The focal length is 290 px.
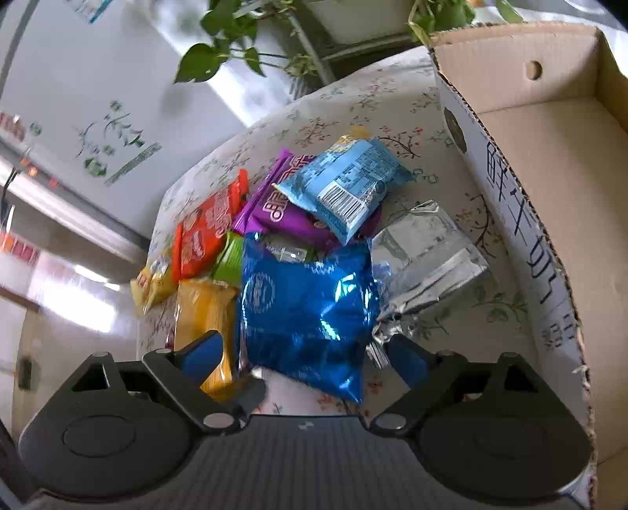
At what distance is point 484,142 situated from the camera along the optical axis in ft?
0.414

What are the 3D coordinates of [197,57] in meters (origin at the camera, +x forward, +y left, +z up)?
(0.230, 0.113, 0.220)

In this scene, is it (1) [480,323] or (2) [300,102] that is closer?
(1) [480,323]

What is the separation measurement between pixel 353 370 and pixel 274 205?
0.446ft

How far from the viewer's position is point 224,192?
274 millimetres

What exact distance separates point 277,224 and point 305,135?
0.156 m

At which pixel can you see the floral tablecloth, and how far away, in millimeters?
(353, 106), 295 millimeters

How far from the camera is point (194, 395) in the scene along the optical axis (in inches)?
2.56

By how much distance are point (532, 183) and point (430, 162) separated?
87 mm

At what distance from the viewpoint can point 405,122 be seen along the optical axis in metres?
0.247

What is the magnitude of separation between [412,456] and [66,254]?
119.3 cm

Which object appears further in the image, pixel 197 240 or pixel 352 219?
pixel 197 240

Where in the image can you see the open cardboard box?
(550, 129)

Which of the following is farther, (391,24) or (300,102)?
(391,24)

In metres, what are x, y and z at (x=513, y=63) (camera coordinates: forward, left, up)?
(0.137, -0.159, 0.156)

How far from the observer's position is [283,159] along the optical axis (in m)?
0.245

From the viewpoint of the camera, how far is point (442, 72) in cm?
14.4

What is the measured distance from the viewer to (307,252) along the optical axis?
0.710 ft

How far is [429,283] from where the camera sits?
14.8 centimetres

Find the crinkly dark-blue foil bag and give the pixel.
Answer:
(307, 314)
